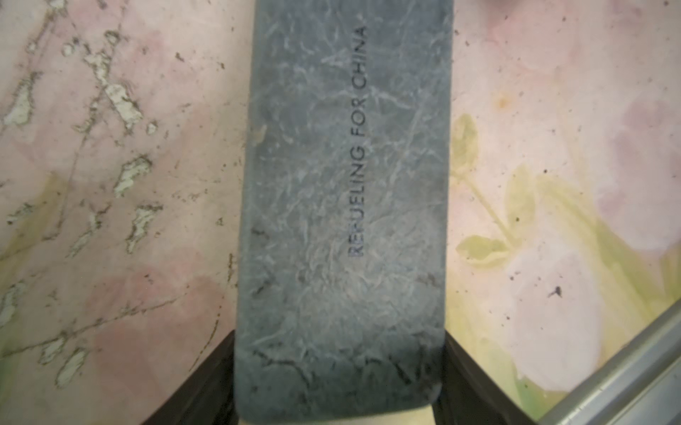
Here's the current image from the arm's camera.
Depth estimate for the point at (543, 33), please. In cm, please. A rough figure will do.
12 cm
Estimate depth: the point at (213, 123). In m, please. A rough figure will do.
0.10 m
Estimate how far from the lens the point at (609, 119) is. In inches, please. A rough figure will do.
5 in
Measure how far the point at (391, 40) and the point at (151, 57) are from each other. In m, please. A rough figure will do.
0.09 m
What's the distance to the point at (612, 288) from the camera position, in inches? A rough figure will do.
5 in
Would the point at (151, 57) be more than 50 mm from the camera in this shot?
yes
